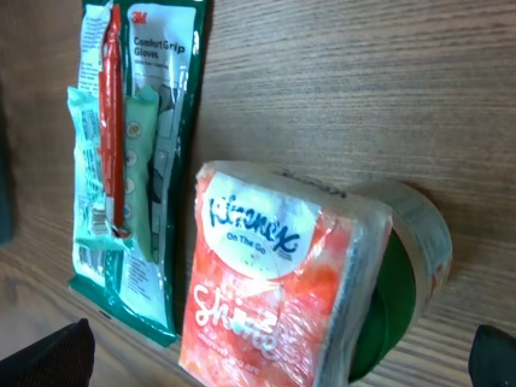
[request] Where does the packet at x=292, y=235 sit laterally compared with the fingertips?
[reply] Right by 0.3 centimeters
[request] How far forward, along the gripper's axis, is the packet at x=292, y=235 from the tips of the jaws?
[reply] Roughly 1.5 centimeters
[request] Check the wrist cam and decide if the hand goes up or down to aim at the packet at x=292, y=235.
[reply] Up
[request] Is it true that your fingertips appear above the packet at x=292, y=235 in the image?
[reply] No
